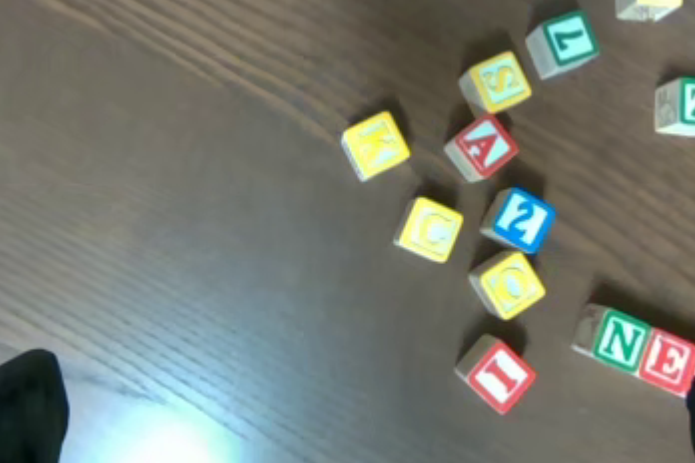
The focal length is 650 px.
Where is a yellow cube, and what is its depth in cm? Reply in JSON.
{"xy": [432, 220], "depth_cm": 37.4}
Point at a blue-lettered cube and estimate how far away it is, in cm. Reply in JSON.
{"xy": [516, 220], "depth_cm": 37.9}
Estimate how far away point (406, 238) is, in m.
0.372
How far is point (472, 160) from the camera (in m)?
0.381
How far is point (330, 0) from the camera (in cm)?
41.6
